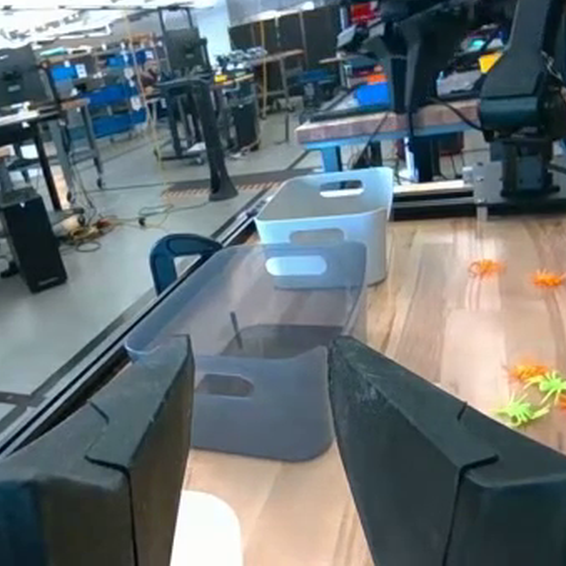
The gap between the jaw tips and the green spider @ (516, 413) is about 30.7 centimetres.
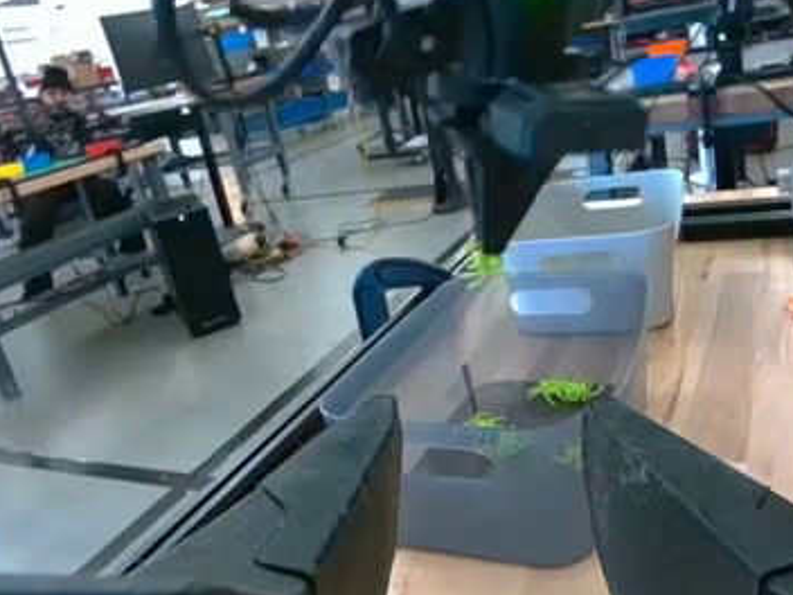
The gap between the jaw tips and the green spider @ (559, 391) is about 38.4 centimetres.
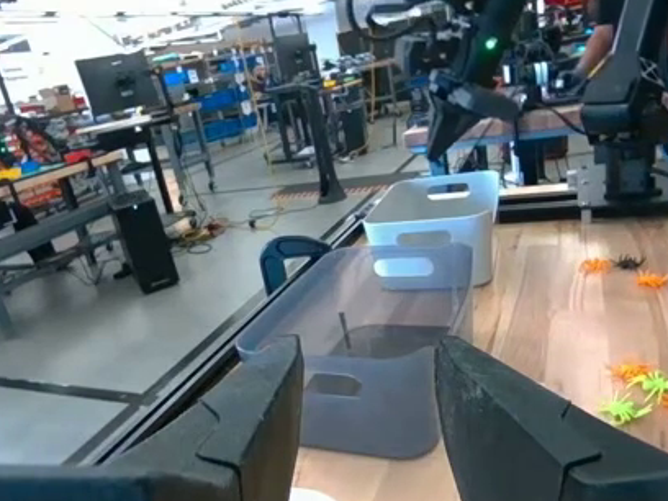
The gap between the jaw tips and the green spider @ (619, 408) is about 31.1 centimetres.
